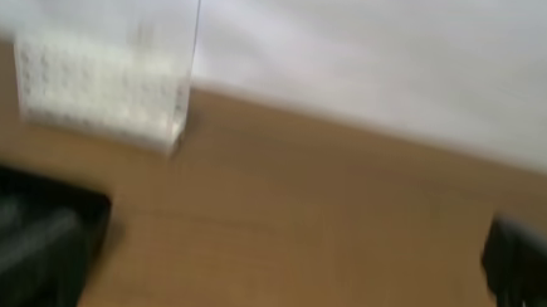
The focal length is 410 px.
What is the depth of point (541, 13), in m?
0.531
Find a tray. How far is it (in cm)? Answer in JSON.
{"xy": [10, 183], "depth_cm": 33.0}
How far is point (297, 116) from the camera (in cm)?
61.7
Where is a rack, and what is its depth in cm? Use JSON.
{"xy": [101, 89], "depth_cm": 45.1}
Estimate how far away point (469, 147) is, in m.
0.623
